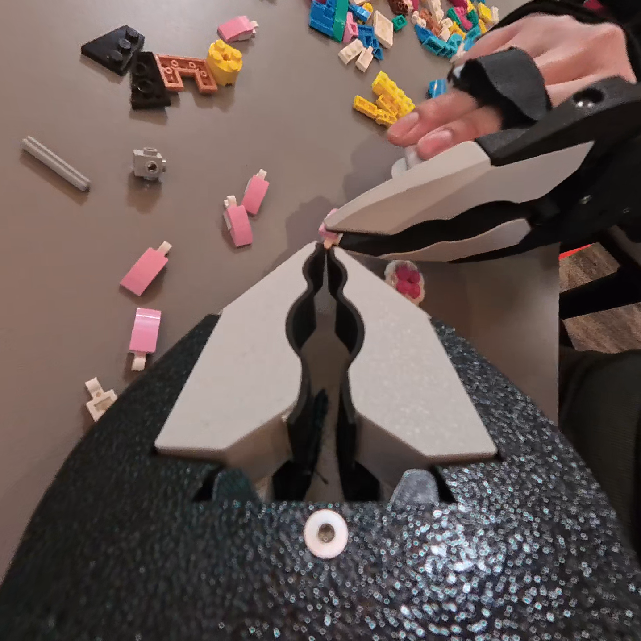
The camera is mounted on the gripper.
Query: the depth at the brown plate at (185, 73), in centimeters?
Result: 15.2
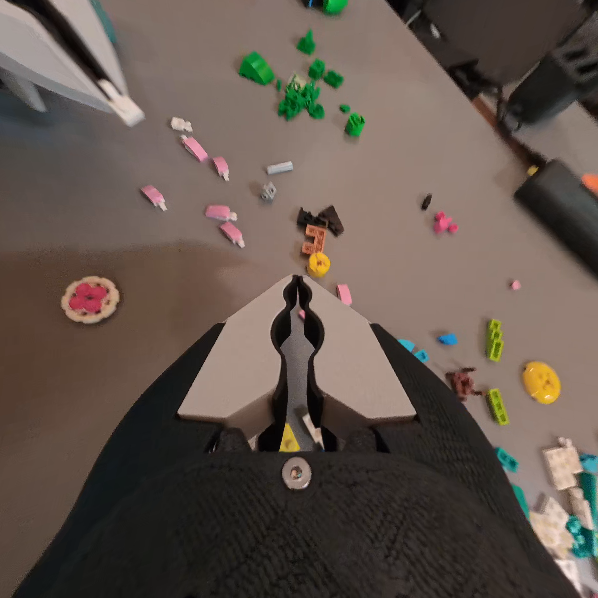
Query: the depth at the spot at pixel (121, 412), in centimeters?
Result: 14.2
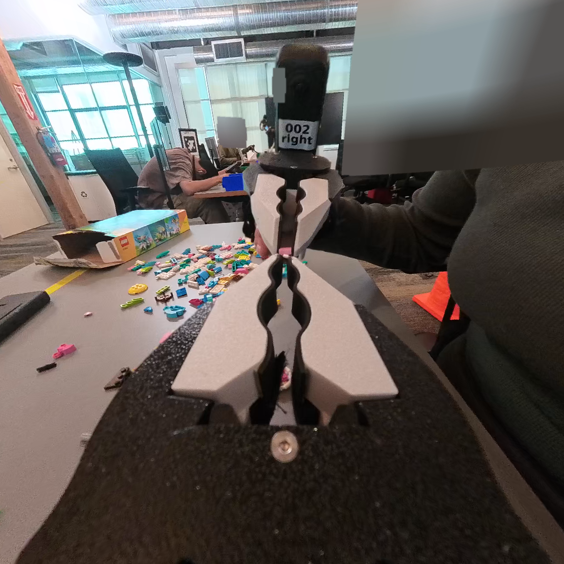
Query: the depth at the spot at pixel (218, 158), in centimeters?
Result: 384.7
